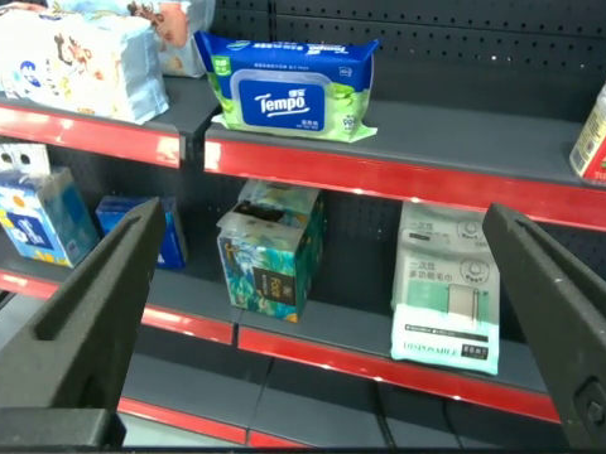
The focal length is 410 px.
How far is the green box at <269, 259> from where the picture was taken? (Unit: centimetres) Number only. 64.2
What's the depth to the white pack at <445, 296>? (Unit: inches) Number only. 27.6
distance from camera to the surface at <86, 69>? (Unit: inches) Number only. 17.9
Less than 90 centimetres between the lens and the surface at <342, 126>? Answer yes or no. yes
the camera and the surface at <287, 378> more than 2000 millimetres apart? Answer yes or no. no
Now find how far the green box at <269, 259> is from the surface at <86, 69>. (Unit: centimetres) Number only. 34.5
